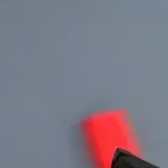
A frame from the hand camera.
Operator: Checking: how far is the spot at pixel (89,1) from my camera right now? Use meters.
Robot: That's 0.306 meters.
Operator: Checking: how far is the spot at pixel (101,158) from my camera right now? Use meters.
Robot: That's 0.229 meters.
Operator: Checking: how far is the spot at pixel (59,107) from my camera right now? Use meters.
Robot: That's 0.244 meters.
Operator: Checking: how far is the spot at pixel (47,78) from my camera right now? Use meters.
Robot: That's 0.250 meters.
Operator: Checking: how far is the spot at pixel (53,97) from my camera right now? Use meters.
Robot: That's 0.245 meters.
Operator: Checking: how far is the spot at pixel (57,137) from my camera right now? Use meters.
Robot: That's 0.232 meters.
